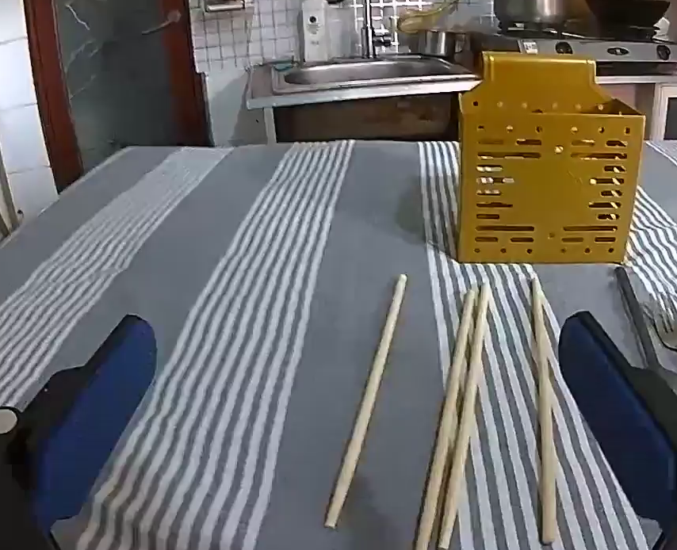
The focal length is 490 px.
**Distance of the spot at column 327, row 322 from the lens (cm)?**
34.1 cm or so.

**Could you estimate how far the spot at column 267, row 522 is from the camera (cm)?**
The camera is 21.0 cm from the spot at column 267, row 522.

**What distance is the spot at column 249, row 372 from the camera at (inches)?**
Depth: 11.8 in.

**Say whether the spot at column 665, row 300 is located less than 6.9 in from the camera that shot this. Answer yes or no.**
no

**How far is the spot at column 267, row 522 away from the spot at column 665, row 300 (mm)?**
approx 313 mm

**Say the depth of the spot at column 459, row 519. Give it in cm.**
I'd say 20.4 cm.

